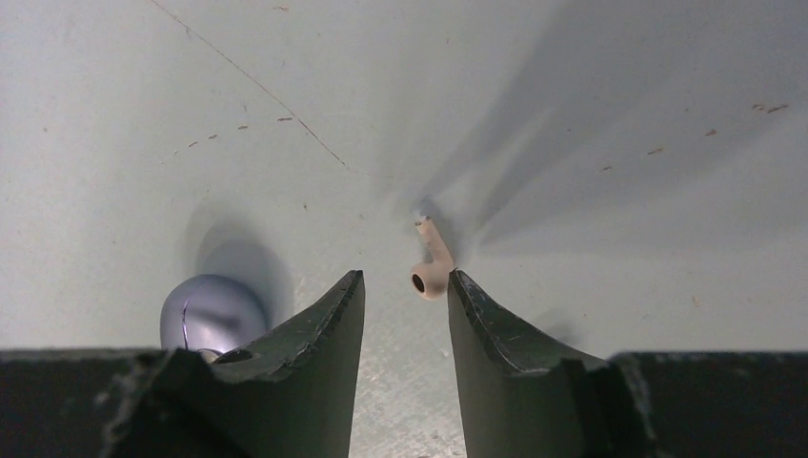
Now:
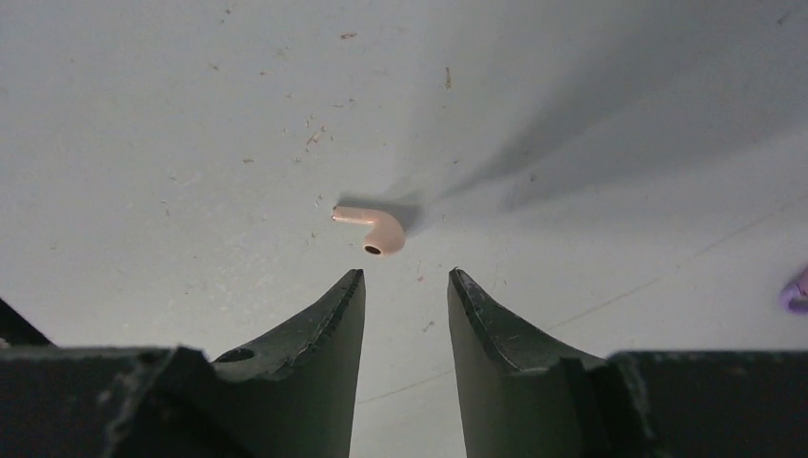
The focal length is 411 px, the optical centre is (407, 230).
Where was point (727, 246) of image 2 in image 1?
out of view
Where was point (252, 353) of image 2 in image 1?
on the gripper
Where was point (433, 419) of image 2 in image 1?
out of view
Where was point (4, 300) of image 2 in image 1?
out of view
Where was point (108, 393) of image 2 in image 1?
on the gripper
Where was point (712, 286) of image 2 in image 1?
out of view
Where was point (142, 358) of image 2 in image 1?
on the gripper
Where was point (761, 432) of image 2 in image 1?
on the gripper
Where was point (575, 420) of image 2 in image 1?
on the gripper
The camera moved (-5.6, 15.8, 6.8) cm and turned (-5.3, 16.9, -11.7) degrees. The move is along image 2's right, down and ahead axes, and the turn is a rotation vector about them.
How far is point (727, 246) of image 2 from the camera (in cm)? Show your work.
In image 1: out of view, so can't triangulate
Estimated depth ≈ 16.6 cm
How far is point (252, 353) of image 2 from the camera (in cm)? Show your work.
In image 1: it moves with the camera, so can't triangulate
Estimated depth ≈ 7.5 cm
